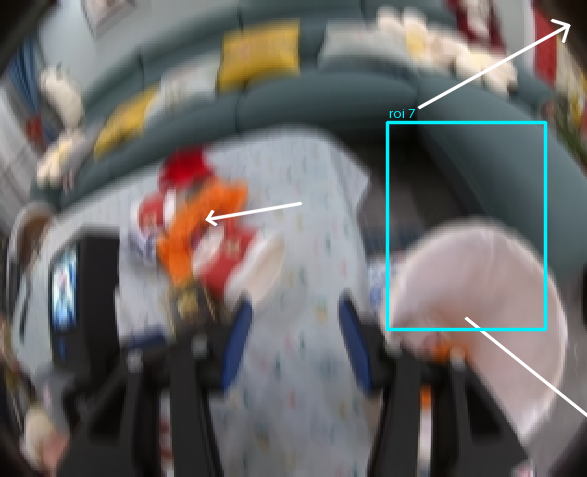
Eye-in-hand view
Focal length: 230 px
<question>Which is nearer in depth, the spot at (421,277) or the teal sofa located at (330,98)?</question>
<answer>The spot at (421,277)</answer>
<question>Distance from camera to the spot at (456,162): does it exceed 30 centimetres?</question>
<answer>Yes</answer>
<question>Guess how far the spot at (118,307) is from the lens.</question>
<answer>24.9 centimetres</answer>
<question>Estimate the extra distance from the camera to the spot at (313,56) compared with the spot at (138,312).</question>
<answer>62.0 centimetres</answer>
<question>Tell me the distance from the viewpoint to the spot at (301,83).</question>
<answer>69.3 centimetres</answer>
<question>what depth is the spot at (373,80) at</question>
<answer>64.4 centimetres</answer>
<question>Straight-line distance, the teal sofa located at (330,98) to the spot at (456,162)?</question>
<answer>47.1 centimetres</answer>
